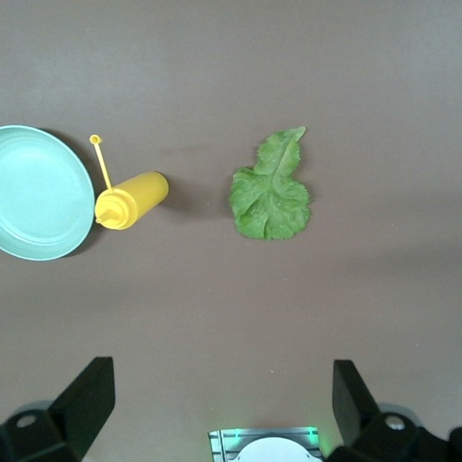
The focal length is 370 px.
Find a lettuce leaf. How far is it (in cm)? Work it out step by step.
Position in the image: (271, 192)
Endpoints: (265, 139), (272, 239)
Size in pixels = sqrt((272 - 265)^2 + (239 - 139)^2) = 100 px
Actual size ≈ 14.4 cm
Depth = focal length * actual size / size in pixels = 370 * 14.4 / 100 = 53.3 cm
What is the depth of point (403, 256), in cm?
55.6
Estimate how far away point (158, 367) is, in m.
0.64
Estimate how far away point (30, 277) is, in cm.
60.3
